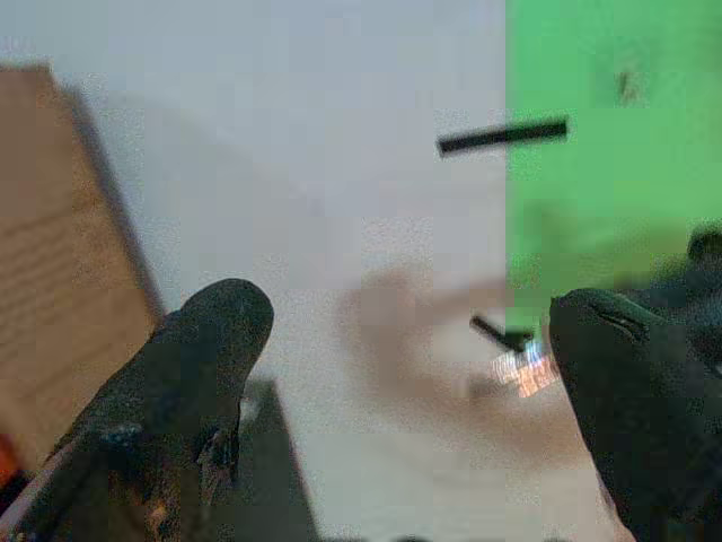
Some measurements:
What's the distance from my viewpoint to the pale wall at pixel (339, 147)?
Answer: 18.3 inches
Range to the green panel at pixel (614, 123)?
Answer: 16.5 inches
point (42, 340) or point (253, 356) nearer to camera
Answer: point (253, 356)
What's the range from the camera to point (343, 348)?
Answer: 23.0 inches
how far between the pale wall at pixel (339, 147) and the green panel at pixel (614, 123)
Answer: 10.2 inches
